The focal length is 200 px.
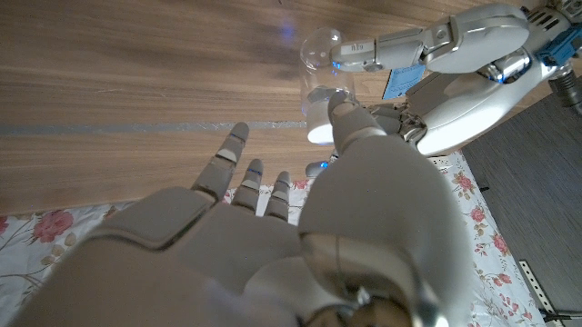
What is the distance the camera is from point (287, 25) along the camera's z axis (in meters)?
0.236

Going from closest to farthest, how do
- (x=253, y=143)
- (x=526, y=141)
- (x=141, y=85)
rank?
(x=141, y=85)
(x=253, y=143)
(x=526, y=141)

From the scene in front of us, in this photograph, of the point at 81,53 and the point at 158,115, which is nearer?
the point at 81,53

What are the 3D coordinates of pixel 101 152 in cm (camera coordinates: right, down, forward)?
(-30.9, -2.7, 32.4)

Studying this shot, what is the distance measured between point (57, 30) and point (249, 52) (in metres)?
0.174

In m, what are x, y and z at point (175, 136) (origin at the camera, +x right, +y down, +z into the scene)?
(-0.200, -0.052, 0.338)

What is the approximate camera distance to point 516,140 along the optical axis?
152.8cm

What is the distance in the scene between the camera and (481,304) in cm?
68.7

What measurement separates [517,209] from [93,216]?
2392 mm

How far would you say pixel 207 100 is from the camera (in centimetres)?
29.4

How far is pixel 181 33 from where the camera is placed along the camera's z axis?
8.42 inches

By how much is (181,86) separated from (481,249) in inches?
43.32

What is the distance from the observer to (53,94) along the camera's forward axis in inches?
9.06

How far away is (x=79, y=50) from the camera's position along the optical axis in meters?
0.203

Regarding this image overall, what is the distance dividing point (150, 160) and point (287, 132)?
0.259 m

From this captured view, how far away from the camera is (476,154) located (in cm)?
176.2

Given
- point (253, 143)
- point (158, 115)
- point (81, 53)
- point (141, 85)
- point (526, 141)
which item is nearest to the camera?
point (81, 53)

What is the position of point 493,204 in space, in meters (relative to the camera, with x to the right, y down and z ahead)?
(1.620, 0.258, 1.653)

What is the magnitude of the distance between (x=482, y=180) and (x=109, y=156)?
7.728 ft

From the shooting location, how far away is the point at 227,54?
0.808 feet

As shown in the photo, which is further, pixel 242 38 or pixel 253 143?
pixel 253 143

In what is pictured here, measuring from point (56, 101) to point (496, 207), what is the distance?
7.846 feet
